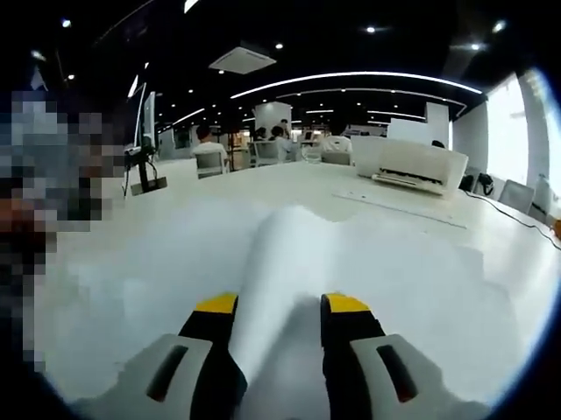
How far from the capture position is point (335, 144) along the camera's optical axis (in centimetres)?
209.9

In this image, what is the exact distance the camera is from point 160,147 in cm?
306.3

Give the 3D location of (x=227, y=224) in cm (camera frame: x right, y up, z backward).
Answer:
(-7.2, -1.6, -24.1)

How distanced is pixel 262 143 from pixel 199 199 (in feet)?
8.61

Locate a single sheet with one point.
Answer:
(280, 280)

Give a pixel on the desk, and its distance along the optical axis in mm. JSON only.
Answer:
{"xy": [131, 262], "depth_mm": 144}

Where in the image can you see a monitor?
[145,131]

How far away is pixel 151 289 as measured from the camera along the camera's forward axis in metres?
0.12

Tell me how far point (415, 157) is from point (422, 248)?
0.46m

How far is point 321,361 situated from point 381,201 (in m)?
0.33

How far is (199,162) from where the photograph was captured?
227.4cm

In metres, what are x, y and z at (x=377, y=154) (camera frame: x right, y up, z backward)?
(0.325, 0.197, -0.542)

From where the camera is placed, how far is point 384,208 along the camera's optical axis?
0.30m

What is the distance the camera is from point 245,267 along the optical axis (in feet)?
0.49

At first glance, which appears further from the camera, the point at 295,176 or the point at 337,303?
the point at 295,176

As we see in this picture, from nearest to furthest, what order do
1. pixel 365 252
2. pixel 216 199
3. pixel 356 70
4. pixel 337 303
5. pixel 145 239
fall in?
1. pixel 337 303
2. pixel 365 252
3. pixel 145 239
4. pixel 216 199
5. pixel 356 70

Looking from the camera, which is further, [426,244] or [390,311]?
[426,244]

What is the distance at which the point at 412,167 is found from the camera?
49.2 cm

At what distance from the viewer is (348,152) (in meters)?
2.03

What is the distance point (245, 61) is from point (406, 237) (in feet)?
11.35
